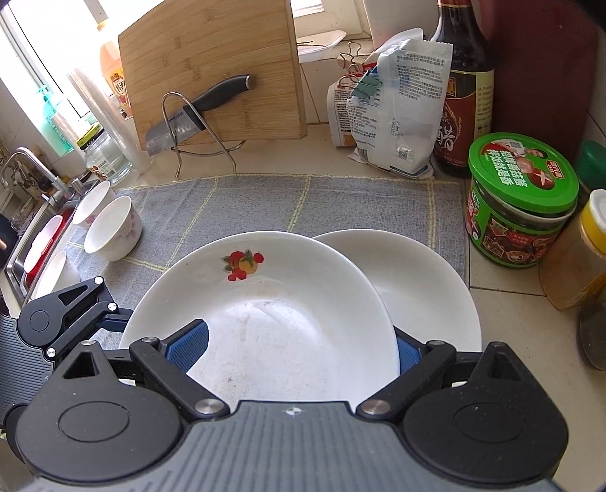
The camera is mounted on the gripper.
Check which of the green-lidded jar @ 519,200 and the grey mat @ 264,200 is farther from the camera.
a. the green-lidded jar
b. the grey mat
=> b
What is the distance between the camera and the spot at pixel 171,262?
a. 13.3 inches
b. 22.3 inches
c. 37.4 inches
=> a
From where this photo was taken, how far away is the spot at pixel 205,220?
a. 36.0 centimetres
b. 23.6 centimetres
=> a
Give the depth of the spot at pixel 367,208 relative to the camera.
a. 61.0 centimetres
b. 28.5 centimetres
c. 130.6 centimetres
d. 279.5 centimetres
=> b
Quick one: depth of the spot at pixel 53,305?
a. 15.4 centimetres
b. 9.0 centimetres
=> a
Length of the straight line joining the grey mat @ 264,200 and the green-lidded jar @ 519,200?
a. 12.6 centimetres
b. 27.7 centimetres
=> b
